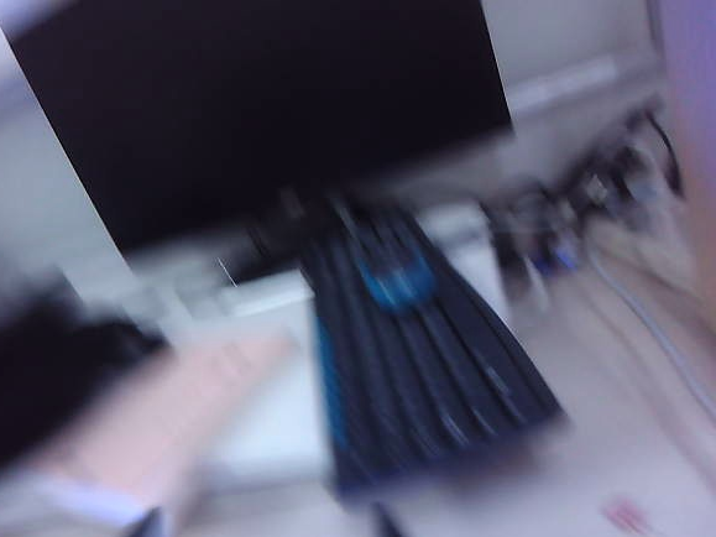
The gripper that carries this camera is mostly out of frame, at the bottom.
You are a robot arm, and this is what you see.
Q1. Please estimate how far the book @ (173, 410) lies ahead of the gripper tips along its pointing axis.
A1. Close to 12.3 in.

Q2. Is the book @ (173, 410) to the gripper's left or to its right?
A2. Left, as far as I can tell.

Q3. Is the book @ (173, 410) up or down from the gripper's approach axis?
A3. Move the gripper down.

